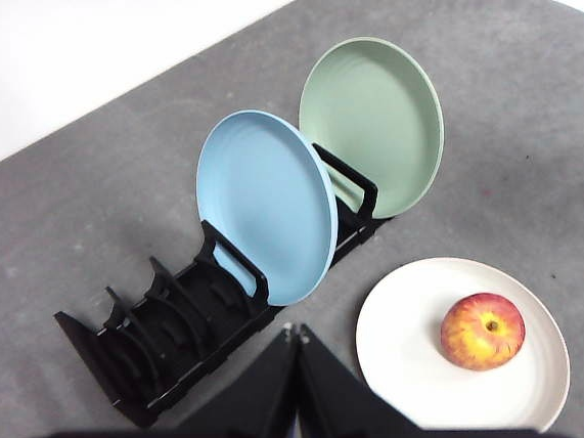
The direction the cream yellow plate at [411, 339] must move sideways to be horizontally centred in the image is left.
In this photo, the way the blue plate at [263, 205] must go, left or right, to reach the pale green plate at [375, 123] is right.
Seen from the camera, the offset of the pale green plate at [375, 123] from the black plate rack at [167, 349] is 226 millimetres to the right, 249 millimetres up and 49 millimetres forward.
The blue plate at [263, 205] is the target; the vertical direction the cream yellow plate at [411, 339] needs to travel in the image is up.
